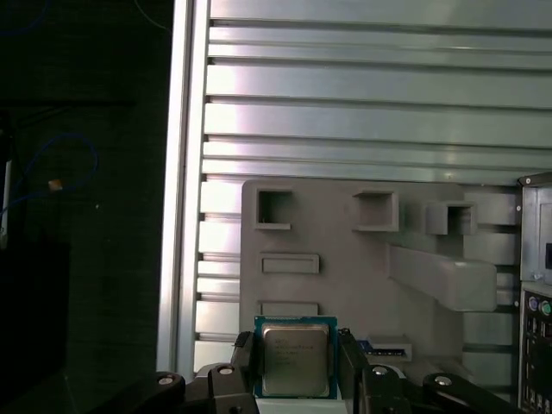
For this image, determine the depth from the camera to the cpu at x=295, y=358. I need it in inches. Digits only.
6
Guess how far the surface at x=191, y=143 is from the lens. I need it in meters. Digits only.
0.34
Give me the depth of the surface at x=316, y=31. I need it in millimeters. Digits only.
347
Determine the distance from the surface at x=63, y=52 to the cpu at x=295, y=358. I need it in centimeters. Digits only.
148
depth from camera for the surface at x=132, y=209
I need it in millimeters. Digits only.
1203
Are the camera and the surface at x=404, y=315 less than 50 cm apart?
yep
